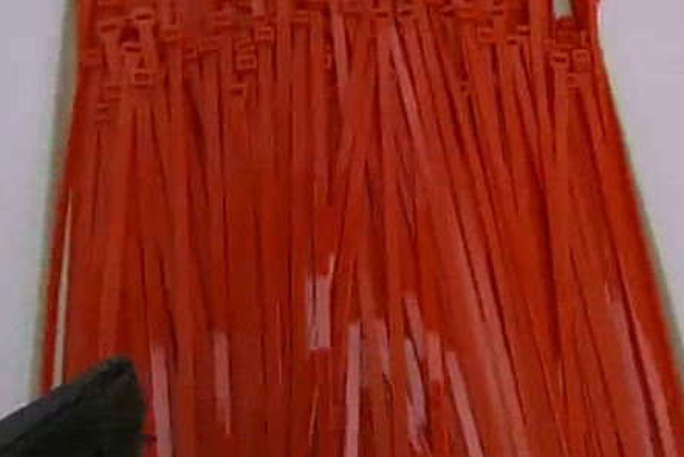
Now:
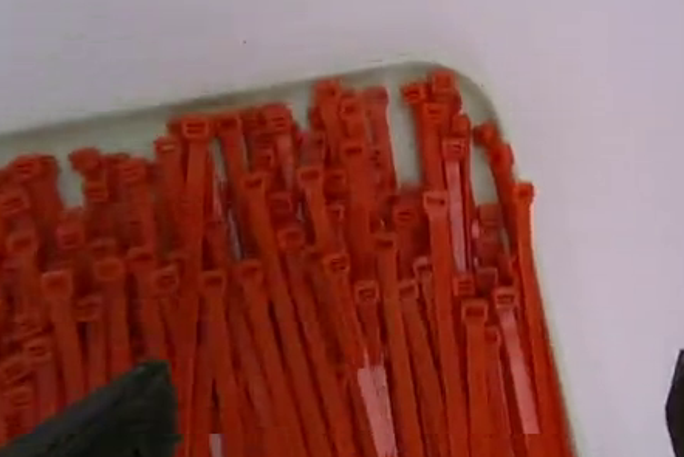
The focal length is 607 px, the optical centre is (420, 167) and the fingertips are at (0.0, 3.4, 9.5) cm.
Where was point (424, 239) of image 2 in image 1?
[523, 18]
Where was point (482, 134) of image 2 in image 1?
out of view
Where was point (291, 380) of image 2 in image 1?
[430, 79]
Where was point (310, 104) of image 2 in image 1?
out of view
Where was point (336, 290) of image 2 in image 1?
[464, 32]
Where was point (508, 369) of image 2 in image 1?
[582, 100]
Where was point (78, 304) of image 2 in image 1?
[294, 12]
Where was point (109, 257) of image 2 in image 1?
out of view
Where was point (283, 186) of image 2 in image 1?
out of view
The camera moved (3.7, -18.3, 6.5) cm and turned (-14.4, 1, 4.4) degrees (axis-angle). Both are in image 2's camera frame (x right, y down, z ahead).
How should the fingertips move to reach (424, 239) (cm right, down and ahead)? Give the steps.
In image 1: (523, 18)
Lens distortion: small
Without the rotation = (523, 18) rotated by (14.4, -1, -4.4) degrees = (503, -166)
Disparity in y = -166 - 239 = -405 px
Pixels from centre = -166 - 167 = -333 px
Depth = (focal length * move down - pixels from centre * move ahead) / disparity = (607 * (-18.3) - (-333) * 6.5) / (-405) = (-11108.1 - (-2164.5)) / (-405) = -8943.6 / (-405) = 22.1 cm
Right of the camera = (x - centre x) * depth / focal length = (424 - 420) * 22.1 / 607 = 0.1 cm
Down from the camera = (y - centre y) * depth / focal length = (239 - 167) * 22.1 / 607 = 2.6 cm
From the fingertips = (right, down, depth) - fingertips = (0.1, 2.6, 22.1) - (0.0, 3.4, 9.5) = (0.1, -0.8, 12.6) cm
Between the fingers? no
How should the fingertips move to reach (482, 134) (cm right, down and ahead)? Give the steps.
In image 1: out of view, so can't triangulate
Depth ≈ 23.1 cm
Right of the camera = (x - centre x) * depth / focal length = (482 - 420) * 23.1 / 607 = 2.4 cm
Down from the camera = (y - centre y) * depth / focal length = (134 - 167) * 23.1 / 607 = -1.3 cm
From the fingertips = (right, down, depth) - fingertips = (2.4, -1.3, 23.1) - (0.0, 3.4, 9.5) = (2.4, -4.7, 13.6) cm
Between the fingers? no
